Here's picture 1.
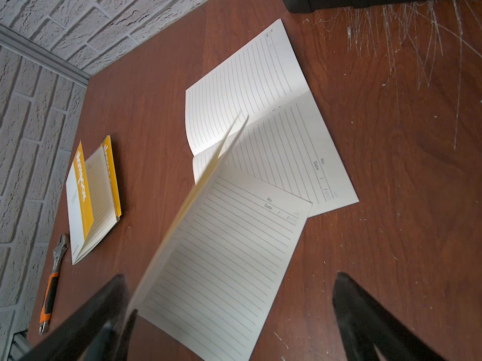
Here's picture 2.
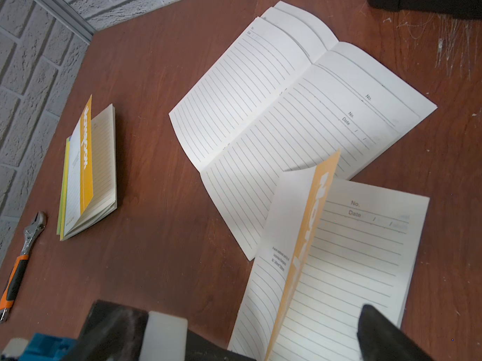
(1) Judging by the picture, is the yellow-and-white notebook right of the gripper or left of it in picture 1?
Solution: left
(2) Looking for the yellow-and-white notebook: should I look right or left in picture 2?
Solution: right
